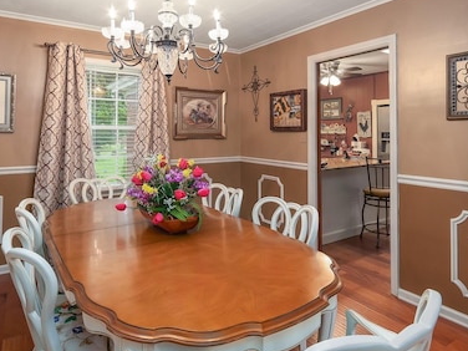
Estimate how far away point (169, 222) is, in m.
1.958
